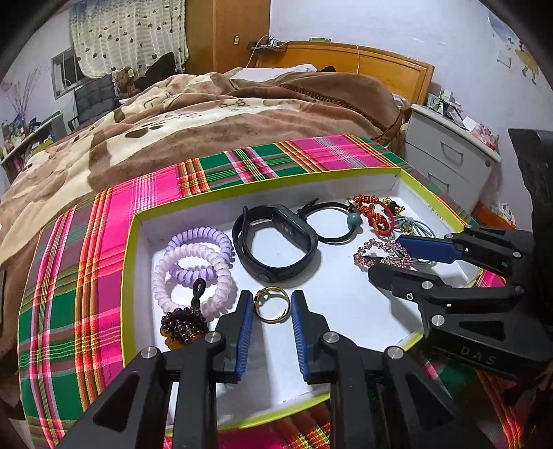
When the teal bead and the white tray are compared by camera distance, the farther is the teal bead.
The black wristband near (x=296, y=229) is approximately 6.3 cm in width.
